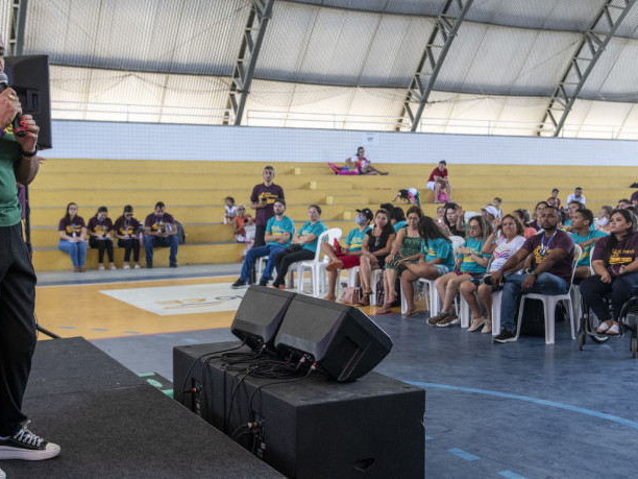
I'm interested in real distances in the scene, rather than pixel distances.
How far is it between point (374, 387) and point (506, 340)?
2945 millimetres

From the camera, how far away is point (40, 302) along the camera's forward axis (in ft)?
22.8

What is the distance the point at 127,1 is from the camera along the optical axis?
41.8 ft

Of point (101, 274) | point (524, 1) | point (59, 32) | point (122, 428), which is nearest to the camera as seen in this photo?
point (122, 428)

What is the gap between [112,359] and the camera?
352cm

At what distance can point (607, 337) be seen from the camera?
5097mm

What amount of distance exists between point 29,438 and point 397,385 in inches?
47.8

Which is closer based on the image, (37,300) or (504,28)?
(37,300)

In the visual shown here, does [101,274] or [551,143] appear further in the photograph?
[551,143]

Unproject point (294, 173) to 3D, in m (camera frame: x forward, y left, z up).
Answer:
(13.52, 0.48, 1.28)

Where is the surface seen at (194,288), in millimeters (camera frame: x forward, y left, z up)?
(8005, 1437, -565)

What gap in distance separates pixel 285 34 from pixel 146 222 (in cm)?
575

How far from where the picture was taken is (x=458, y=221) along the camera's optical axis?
800cm

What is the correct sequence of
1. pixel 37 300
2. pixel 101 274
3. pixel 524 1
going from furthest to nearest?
pixel 524 1 > pixel 101 274 > pixel 37 300

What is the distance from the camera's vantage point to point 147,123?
1294 cm

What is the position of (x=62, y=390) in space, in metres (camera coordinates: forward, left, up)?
(2.94, 1.09, -0.64)

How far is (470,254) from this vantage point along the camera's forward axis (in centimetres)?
585

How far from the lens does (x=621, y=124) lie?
60.2 feet

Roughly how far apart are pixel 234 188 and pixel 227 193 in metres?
0.23

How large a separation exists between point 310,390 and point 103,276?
746 cm

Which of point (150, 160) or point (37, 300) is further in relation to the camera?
point (150, 160)

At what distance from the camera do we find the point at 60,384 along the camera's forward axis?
3039 millimetres

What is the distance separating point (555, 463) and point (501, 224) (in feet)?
10.6
